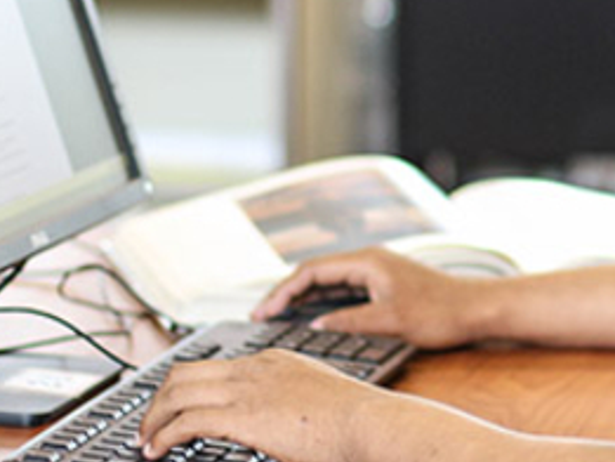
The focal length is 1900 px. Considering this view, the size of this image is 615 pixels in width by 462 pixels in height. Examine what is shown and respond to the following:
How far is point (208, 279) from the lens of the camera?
1606 millimetres

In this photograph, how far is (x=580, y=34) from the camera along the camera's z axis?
12.5ft

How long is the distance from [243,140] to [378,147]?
0.42 meters

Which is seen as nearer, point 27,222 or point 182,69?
point 27,222

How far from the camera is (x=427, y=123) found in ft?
12.8

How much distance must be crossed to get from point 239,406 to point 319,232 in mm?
528

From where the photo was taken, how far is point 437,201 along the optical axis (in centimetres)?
177

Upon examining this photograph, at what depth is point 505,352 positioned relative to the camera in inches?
59.5

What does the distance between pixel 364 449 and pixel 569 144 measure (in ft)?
9.09

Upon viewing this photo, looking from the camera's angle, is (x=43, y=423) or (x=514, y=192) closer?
(x=43, y=423)

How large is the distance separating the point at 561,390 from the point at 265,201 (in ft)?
1.43

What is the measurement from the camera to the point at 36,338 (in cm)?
153

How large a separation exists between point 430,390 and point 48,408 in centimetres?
28

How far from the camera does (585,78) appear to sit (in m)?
3.81

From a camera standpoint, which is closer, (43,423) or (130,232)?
(43,423)

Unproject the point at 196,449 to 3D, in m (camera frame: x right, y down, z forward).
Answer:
(-0.07, 0.14, 1.20)

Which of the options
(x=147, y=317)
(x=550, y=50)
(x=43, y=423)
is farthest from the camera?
(x=550, y=50)

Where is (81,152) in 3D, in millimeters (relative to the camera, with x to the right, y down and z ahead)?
(-176, -62, 1495)

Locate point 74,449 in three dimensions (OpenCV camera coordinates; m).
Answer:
(-0.15, 0.14, 1.21)

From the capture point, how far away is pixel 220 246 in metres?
1.67

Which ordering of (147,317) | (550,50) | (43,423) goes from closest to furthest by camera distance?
1. (43,423)
2. (147,317)
3. (550,50)

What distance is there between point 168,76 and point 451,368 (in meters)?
2.88

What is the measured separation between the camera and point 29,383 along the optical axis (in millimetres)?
1393
